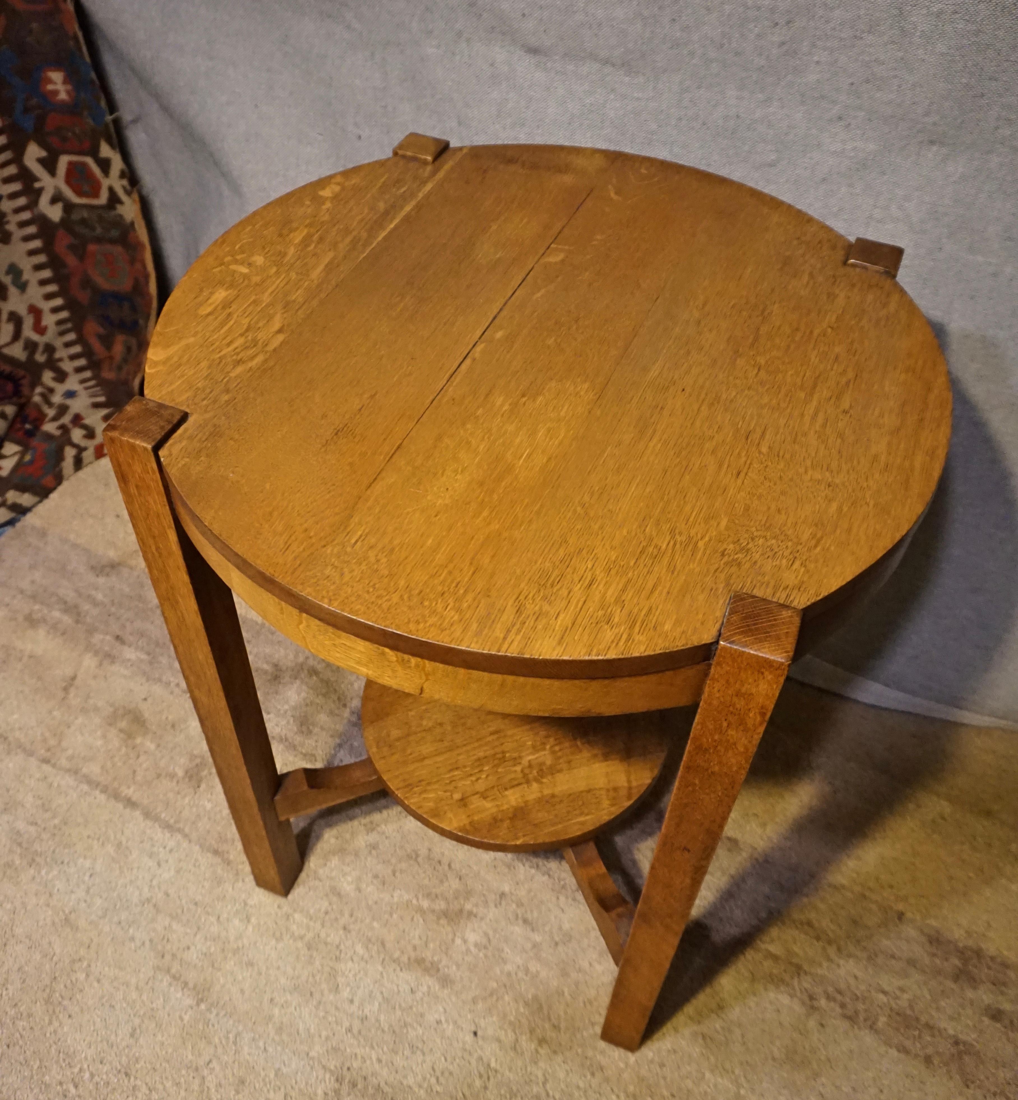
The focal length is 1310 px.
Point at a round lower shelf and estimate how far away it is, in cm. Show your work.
Pixel: (510, 768)
Endpoints: (369, 755), (651, 781)
Size in pixels = √((651 − 369)² + (781 − 755)²) = 283 px
True size ≈ 33.4 cm
Depth = focal length × true size / size in pixels = 1310 × 33.4 / 283 = 154.6 cm
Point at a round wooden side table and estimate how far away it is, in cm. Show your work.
Pixel: (528, 491)
Endpoints: (152, 576), (950, 392)
Size in pixels = √((950 − 152)² + (576 − 392)²) = 819 px
True size ≈ 76.6 cm
Depth = focal length × true size / size in pixels = 1310 × 76.6 / 819 = 122.5 cm
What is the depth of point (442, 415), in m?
1.21
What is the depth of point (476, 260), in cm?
136.1
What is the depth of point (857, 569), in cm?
109.6
